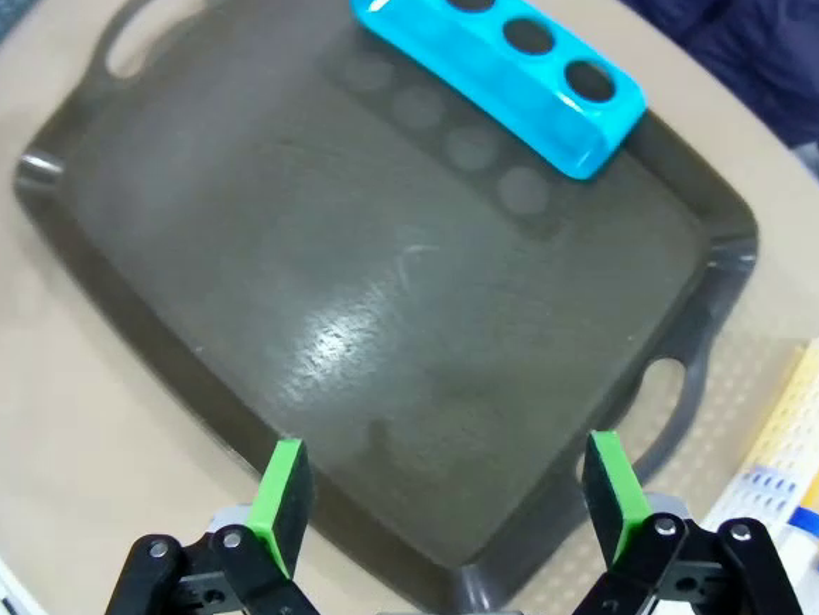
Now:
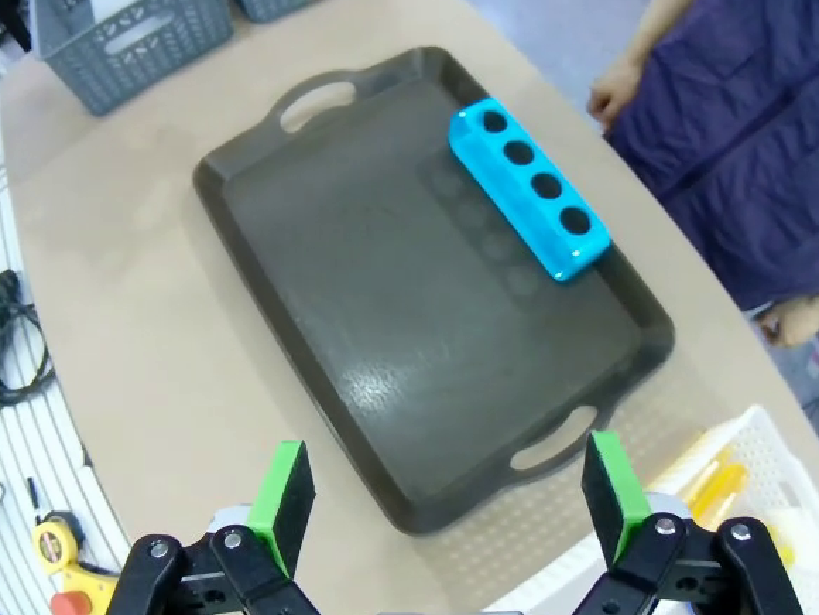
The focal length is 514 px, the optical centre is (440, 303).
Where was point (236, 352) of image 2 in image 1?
[137, 419]
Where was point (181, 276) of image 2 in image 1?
[40, 330]
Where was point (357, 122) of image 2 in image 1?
[217, 29]
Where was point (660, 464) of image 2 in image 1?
[765, 407]
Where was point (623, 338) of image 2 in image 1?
[685, 243]
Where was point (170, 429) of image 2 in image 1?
[97, 543]
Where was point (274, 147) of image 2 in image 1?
[111, 104]
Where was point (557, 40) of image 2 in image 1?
out of view
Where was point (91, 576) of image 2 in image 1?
out of view
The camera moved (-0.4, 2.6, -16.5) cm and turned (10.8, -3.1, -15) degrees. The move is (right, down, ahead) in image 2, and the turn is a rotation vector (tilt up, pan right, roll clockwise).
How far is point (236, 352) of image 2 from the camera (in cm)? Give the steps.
Same point in image 1: (137, 419)
Lens distortion: too large to triangulate
Depth by eye ≈ 41.9 cm
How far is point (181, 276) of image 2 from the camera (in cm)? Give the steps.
Same point in image 1: (40, 330)
Lens distortion: too large to triangulate
Depth by eye ≈ 43.5 cm
